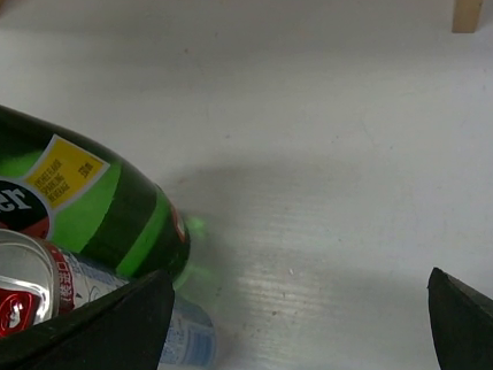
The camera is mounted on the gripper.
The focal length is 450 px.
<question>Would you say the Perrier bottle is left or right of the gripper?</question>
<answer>Left.</answer>
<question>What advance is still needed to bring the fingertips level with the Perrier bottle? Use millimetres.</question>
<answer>35mm.</answer>
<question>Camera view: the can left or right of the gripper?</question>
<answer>Left.</answer>
